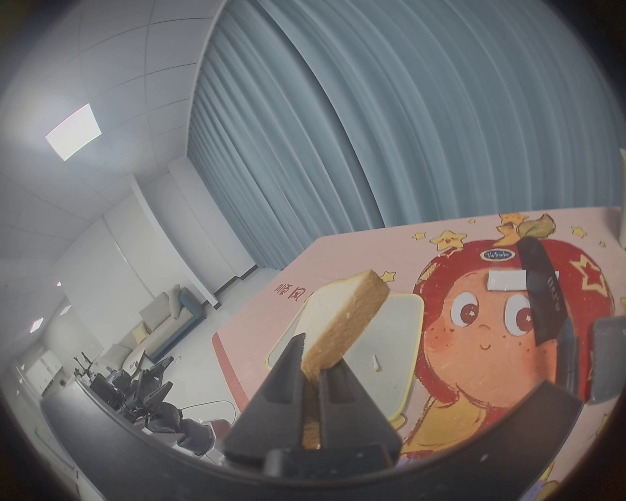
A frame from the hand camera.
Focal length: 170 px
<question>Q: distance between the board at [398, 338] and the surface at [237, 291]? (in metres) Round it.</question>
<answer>3.28</answer>
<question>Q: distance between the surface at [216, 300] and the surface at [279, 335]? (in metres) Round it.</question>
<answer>3.12</answer>
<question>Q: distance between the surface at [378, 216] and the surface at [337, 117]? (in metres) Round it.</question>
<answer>0.65</answer>
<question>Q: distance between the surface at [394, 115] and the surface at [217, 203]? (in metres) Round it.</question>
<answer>3.32</answer>
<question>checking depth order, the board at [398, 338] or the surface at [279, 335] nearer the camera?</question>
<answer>board at [398, 338]</answer>
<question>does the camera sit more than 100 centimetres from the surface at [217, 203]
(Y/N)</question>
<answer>Y</answer>
